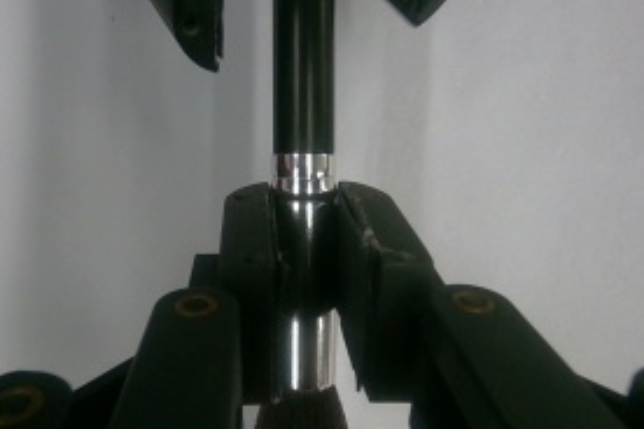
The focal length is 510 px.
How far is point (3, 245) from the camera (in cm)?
16.1
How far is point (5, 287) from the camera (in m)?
0.16
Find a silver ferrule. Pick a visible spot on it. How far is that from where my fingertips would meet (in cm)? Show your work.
Where the fingertips would meet: pixel (307, 271), depth ≈ 11.2 cm
Silver ferrule: pixel (304, 176), depth ≈ 8.6 cm
Forward = object depth − fingertip depth = 8.6 − 11.2 = -2.6 cm
Right of the fingertips ≈ -0.3 cm
Down from the fingertips ≈ -1.8 cm
Total distance = √(forward² + right² + down²) = √((-2.6)² + (-0.3)² + (-1.8)²) = 3.2 cm
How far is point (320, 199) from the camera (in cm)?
8.7
